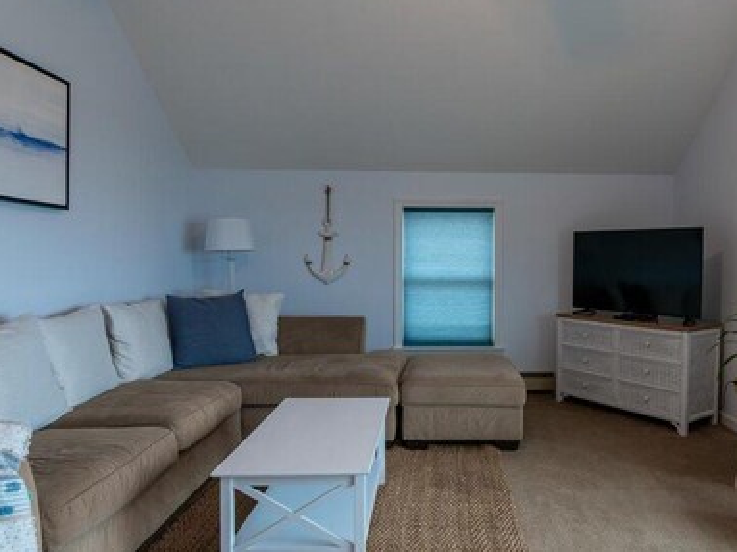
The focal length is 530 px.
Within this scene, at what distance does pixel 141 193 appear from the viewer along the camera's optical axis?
3880 mm

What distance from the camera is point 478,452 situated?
124 inches

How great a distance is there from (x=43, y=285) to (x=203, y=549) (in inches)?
62.1

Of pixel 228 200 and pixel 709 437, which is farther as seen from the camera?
pixel 228 200

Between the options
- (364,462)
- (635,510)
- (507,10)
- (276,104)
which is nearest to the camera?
(364,462)

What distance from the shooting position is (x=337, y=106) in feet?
12.9

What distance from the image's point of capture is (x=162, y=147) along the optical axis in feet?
13.6

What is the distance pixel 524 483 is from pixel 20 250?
2.71 metres

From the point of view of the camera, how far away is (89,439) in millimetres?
2189

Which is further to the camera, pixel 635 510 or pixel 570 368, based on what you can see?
pixel 570 368

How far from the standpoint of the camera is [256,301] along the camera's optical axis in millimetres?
3988

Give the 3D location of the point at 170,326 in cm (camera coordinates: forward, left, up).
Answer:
(361, 120, -29)

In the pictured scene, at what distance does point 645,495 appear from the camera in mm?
2518

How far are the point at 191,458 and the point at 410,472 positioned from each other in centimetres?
108

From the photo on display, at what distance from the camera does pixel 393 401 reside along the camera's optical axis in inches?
127

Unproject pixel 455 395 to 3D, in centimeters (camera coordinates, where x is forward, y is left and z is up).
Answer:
(320, -54, -70)

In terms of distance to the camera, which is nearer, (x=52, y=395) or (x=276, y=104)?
(x=52, y=395)

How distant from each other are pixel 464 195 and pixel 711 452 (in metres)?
2.57

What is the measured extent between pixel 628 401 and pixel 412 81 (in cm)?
274

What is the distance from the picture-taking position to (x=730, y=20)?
296 cm

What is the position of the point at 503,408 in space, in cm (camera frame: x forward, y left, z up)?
(315, -82, -78)

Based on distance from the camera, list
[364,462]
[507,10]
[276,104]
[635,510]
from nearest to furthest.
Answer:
[364,462] → [635,510] → [507,10] → [276,104]

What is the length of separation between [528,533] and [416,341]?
7.98ft
